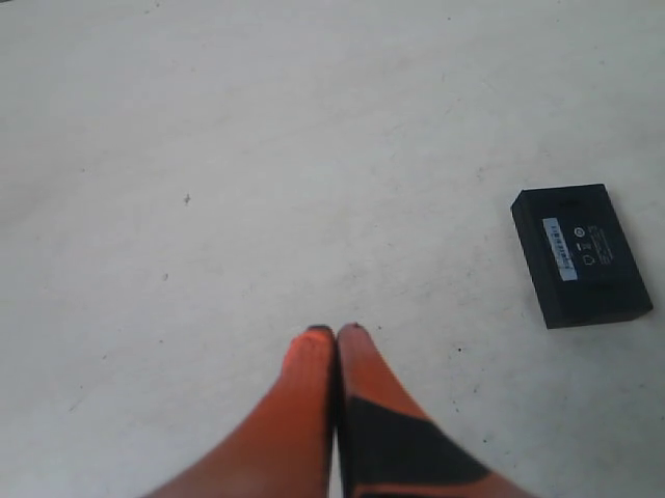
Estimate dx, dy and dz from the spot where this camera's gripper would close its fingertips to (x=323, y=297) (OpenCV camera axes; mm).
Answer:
(-7, 12, 190)

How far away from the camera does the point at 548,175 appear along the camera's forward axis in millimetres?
353

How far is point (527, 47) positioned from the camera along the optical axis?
408 mm

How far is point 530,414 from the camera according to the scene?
11.04 inches

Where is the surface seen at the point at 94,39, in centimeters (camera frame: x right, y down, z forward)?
(-18.6, -14.5, 40.4)

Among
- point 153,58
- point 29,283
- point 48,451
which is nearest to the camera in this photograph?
point 48,451

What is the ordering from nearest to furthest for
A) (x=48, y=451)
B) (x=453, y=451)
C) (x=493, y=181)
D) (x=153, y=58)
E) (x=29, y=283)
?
(x=453, y=451) → (x=48, y=451) → (x=29, y=283) → (x=493, y=181) → (x=153, y=58)

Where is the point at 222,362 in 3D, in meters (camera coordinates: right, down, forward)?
(-0.062, 0.078, 0.291)

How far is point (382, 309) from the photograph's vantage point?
30.6cm

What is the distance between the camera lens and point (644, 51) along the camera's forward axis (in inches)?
16.05

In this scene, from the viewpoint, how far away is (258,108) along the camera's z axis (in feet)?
1.232

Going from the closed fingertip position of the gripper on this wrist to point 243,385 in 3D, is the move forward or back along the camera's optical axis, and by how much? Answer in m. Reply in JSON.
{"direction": "forward", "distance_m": 0.165}

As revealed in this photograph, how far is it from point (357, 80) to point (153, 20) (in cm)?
17.4

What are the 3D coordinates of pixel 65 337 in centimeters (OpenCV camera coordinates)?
(-15.3, 6.4, 29.6)

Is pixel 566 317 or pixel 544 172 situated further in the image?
pixel 544 172

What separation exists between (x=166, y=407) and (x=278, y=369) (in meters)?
0.063

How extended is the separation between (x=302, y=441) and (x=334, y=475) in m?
0.213

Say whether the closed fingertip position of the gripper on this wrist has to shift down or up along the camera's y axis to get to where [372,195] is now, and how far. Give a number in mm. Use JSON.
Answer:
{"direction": "up", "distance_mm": 52}

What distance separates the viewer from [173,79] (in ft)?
1.268

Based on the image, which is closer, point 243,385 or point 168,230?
point 243,385

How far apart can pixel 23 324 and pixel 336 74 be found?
0.879 ft

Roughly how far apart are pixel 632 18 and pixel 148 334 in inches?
17.42

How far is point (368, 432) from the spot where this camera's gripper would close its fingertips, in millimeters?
45

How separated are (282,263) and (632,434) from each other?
8.50 inches

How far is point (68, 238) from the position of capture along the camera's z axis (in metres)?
0.325

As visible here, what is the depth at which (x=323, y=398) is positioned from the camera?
85 millimetres

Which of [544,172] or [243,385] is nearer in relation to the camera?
[243,385]
